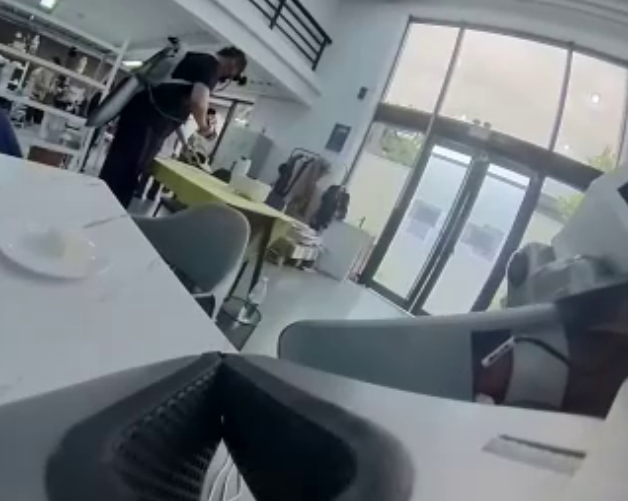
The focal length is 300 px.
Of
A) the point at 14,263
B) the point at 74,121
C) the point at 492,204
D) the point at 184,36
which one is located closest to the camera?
the point at 14,263

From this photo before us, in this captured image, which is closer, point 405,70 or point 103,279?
point 103,279

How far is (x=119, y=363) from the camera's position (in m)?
0.198

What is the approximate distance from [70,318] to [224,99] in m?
5.728

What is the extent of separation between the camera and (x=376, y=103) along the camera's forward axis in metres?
4.175

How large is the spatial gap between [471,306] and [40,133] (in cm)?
541.1

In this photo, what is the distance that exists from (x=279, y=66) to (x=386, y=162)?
2.027 m

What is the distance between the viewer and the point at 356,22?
415.6cm

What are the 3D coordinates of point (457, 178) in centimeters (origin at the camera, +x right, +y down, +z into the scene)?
(194.1, -90.6, 397.9)

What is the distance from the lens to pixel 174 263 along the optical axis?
86.3cm

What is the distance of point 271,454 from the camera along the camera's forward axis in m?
0.084

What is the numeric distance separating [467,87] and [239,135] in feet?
11.808

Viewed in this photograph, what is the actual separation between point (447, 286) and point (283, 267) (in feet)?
7.157

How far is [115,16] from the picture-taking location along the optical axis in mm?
2620

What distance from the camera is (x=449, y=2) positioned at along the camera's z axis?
353.2 cm

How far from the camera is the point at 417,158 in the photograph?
412.2 cm

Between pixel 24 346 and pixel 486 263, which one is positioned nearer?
pixel 24 346

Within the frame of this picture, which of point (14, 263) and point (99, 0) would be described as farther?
point (99, 0)

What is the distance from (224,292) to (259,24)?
3.745 meters

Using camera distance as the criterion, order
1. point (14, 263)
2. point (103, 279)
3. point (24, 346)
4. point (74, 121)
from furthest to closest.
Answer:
point (74, 121) > point (103, 279) > point (14, 263) > point (24, 346)

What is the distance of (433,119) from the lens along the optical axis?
13.151ft

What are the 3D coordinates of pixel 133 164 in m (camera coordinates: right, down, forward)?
(-1.025, -0.492, 1.458)

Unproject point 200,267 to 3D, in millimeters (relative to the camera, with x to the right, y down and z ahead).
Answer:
(-318, 53, 811)
